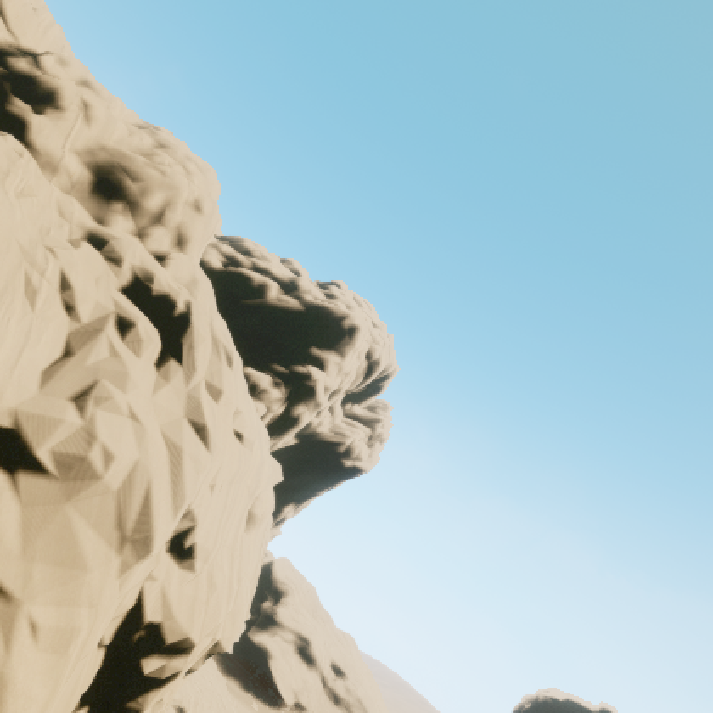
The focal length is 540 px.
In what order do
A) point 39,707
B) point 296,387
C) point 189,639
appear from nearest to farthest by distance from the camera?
point 39,707
point 189,639
point 296,387

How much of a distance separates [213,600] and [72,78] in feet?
80.7

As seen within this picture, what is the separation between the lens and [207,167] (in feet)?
98.0

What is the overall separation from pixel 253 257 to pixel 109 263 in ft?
73.9

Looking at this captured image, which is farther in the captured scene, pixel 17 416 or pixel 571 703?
pixel 571 703

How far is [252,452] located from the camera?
20643 millimetres

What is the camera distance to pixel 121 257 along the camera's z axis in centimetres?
1951

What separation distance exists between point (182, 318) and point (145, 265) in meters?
2.90

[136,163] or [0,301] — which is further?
[136,163]

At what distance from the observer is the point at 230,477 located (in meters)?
18.5

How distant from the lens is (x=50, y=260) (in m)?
16.0

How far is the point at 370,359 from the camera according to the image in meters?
48.8

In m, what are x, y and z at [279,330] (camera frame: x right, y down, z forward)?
(-5.70, -1.84, 38.27)

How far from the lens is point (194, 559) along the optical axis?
16.8m

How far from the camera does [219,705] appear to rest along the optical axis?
58543 millimetres

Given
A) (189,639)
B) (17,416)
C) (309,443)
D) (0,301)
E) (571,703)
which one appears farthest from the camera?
(571,703)

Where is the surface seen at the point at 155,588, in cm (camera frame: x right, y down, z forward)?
(-602, 688, 1535)

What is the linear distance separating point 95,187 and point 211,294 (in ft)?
22.5

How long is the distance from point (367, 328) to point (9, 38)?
29352 mm

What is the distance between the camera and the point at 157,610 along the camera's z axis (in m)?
15.4

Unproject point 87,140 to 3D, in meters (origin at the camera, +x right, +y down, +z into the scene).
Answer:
(-12.04, -9.60, 23.21)

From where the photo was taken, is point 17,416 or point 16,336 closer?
point 17,416

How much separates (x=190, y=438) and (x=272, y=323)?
2231cm
